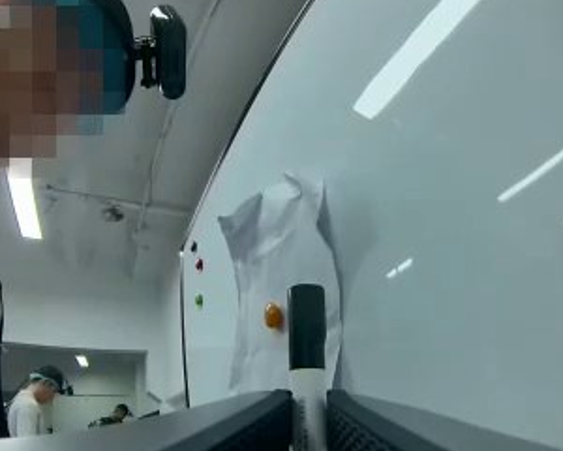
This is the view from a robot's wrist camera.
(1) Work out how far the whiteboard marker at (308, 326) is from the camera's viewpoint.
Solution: roughly 0.1 m
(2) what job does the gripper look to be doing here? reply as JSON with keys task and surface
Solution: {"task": "holding a marker up near the board, possibly to write", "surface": "whiteboard"}
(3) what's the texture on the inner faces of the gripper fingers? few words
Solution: dark, with a small bumpy or grid texture
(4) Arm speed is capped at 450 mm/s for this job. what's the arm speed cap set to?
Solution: The arm speed cap is 450 mm/s.
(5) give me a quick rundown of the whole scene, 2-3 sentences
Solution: A gripper holds a marker with a black cap or end in front of a whiteboard, which has a wrinkled sheet of paper held up by an orange magnet. Small dark, red and green magnets sit near the board's left edge. A person with a blurred face and head-mounted gear is at the top left, and other people are in the background under ceiling lights.
